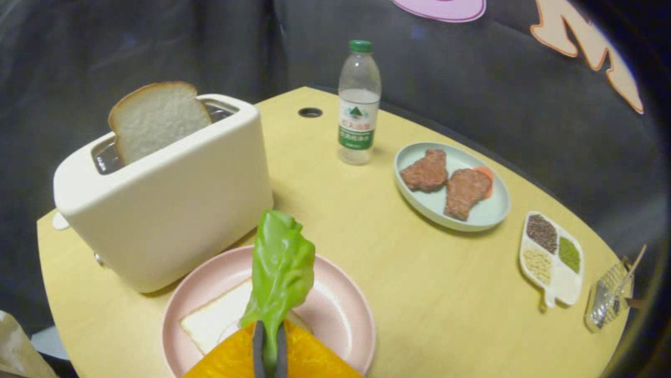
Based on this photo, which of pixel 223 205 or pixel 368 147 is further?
pixel 368 147

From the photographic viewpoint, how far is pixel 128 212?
0.173m

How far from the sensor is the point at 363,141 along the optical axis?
0.423 metres

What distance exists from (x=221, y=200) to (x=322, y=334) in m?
0.184

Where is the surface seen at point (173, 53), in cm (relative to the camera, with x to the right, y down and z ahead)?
(-39.0, -43.1, 54.4)

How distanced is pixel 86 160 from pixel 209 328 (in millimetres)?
215

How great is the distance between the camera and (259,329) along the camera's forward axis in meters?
0.112

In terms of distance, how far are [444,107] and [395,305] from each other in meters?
0.567

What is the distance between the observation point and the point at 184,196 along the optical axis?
0.214 m

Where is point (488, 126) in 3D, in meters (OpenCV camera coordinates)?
(0.380, -0.179, 0.578)

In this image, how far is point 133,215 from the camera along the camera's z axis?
178mm

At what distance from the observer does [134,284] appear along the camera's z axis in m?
0.215

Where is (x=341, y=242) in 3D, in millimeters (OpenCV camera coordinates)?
(9, 77, 339)

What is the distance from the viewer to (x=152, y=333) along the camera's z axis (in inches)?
8.09

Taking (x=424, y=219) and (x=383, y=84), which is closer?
(x=424, y=219)

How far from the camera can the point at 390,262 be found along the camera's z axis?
322 millimetres

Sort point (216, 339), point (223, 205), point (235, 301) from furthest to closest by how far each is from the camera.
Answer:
point (223, 205) → point (235, 301) → point (216, 339)

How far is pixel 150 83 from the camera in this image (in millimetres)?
541

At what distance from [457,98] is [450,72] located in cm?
7.5

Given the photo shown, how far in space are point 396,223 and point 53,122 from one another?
779 millimetres

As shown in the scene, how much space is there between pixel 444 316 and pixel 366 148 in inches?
11.87

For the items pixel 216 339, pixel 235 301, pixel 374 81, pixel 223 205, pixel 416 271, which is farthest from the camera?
pixel 374 81
